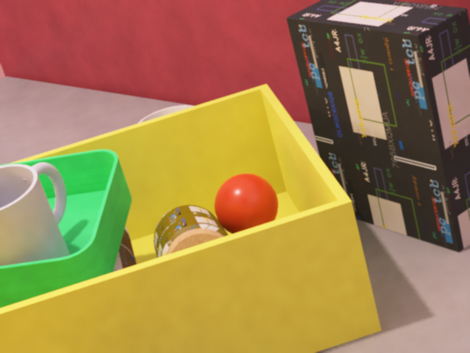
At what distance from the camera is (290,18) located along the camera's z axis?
1030mm

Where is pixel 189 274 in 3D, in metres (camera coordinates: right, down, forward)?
(-0.034, 0.075, 0.860)

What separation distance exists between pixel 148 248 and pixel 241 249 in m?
0.291

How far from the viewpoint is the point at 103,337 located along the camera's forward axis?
2.842 feet

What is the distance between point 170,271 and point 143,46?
0.699 m

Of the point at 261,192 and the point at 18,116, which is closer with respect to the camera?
the point at 261,192

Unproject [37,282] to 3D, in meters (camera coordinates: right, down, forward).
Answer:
(-0.162, 0.086, 0.924)

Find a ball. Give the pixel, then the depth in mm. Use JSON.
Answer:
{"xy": [245, 203], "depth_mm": 972}

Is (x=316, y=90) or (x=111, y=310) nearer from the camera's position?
(x=111, y=310)

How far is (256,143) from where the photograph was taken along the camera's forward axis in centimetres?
114.9

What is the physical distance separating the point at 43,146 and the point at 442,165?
2.224ft

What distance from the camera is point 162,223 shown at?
1029 millimetres

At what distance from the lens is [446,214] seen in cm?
98.2

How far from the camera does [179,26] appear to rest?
1.430 meters

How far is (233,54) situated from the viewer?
138.0cm

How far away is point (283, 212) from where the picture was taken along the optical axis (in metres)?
1.134

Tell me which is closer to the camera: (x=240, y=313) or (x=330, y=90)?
(x=240, y=313)

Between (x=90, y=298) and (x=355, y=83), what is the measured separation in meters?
0.313
